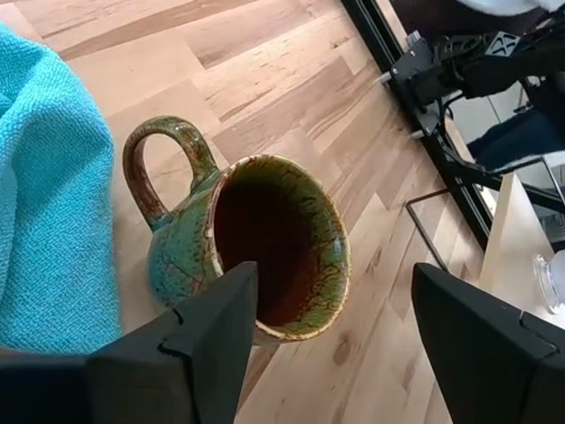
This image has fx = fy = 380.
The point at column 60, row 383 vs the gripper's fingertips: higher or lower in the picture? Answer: Lower.
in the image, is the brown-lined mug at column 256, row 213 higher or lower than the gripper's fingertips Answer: Higher.
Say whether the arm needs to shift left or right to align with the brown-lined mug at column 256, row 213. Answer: left
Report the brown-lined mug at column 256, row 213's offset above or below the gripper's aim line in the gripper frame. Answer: Down 32 millimetres.
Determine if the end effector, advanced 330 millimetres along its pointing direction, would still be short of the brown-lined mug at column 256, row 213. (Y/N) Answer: N.
